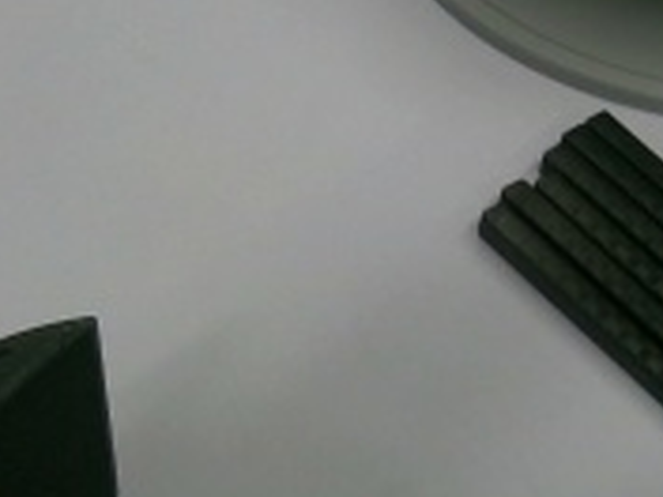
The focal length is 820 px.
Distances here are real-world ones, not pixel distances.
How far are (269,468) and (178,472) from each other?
14 millimetres

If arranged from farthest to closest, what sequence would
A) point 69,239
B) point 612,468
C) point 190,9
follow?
point 190,9, point 69,239, point 612,468

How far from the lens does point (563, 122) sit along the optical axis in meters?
0.167

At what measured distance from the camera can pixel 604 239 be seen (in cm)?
14.7

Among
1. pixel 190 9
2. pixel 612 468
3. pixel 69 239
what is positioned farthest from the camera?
pixel 190 9

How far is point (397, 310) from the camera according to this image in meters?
0.146

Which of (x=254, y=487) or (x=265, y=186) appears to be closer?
(x=254, y=487)

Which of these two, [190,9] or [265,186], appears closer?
[265,186]

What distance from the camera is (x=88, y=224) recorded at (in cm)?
16.0

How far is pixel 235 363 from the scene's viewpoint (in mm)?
143

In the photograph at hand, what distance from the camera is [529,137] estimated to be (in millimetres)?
166

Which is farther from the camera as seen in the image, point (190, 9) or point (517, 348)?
point (190, 9)

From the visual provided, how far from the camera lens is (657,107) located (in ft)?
0.546

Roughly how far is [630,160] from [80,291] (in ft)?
0.348

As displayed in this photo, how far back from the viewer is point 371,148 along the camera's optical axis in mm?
166

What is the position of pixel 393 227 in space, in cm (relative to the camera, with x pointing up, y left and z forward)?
(0.4, -1.2, 15.5)

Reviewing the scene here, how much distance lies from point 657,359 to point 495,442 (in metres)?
0.032

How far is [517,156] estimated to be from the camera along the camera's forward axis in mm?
163

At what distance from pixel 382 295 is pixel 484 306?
0.061ft

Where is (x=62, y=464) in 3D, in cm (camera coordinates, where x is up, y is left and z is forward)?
(-2.0, 2.4, 7.7)

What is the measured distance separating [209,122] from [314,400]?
0.065 m

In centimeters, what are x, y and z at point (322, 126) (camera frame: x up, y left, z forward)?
(2.5, 0.1, 17.0)

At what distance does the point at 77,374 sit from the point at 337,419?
63mm
